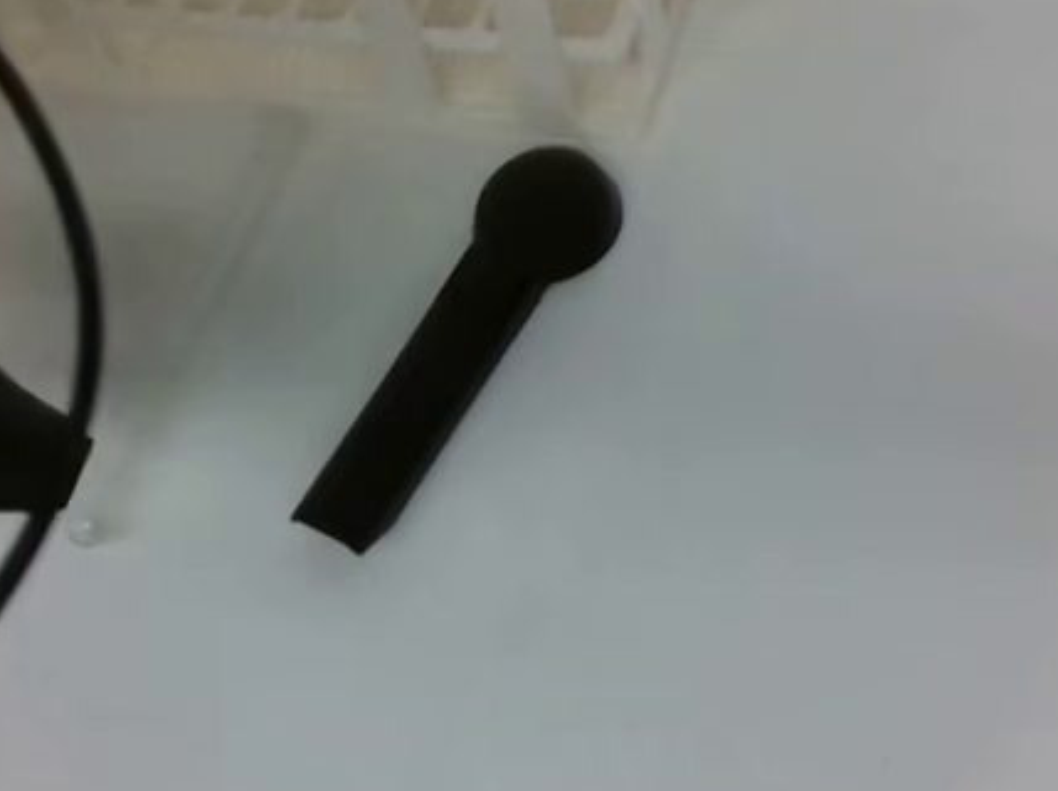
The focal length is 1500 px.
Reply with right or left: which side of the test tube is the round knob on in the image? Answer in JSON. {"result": "right"}
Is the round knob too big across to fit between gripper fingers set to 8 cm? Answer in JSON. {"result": false}
